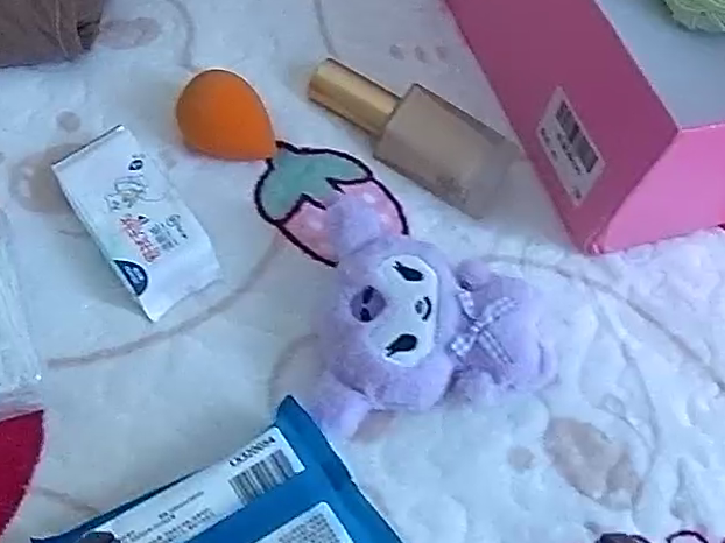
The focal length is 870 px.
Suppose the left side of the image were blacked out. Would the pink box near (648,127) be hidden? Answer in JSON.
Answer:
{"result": "no"}
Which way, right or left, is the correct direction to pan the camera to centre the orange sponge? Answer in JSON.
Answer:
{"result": "left"}
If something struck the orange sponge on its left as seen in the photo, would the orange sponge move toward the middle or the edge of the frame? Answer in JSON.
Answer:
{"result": "the middle"}
